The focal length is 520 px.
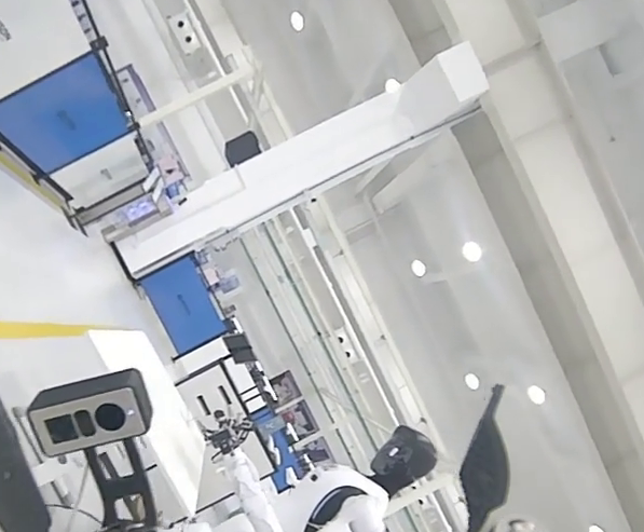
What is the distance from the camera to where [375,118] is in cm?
579.3

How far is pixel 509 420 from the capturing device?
10.8 centimetres

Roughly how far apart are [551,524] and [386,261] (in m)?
7.277

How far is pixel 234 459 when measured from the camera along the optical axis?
1.643 m

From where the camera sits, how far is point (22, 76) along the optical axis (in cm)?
331.2

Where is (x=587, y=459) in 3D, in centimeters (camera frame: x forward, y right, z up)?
(600.2, 302.1, -219.5)

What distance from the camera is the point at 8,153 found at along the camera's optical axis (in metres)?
4.207

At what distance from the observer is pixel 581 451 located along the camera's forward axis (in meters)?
6.002

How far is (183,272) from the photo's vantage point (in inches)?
265.65

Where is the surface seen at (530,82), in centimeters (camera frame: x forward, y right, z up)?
(524.4, 182.8, 160.6)

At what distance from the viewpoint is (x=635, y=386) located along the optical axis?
5337mm

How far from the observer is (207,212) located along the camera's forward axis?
588.0cm

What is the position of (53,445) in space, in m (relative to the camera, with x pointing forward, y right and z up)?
(0.263, -0.152, -0.100)
